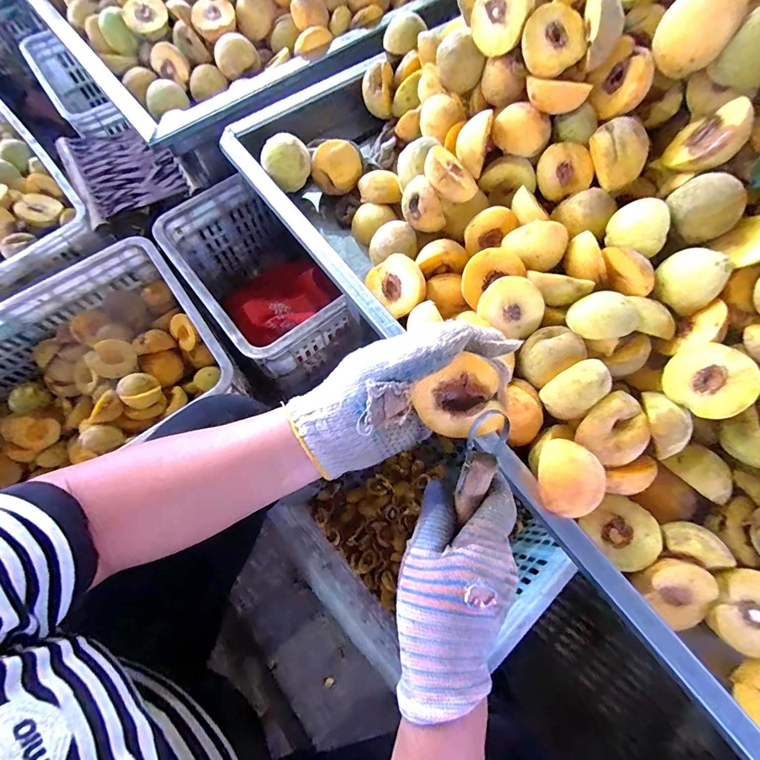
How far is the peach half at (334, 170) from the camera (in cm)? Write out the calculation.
Edge pixels: (337, 138), (337, 196)
True span ≈ 7.7 cm
Span in the image = 196 − 138 = 58 px
Focal length ≈ 380 px
Depth = focal length × true span ÷ span in the image = 380 × 7.7 ÷ 58 = 50.4 cm
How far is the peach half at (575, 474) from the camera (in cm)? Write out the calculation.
Edge pixels: (572, 441), (572, 519)
True span ≈ 6.9 cm
Span in the image = 519 − 441 = 78 px
Depth = focal length × true span ÷ span in the image = 380 × 6.9 ÷ 78 = 33.6 cm
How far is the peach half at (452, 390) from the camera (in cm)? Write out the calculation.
Edge pixels: (410, 393), (503, 393)
True span ≈ 6.8 cm
Span in the image = 503 − 410 = 93 px
Depth = focal length × true span ÷ span in the image = 380 × 6.8 ÷ 93 = 27.8 cm
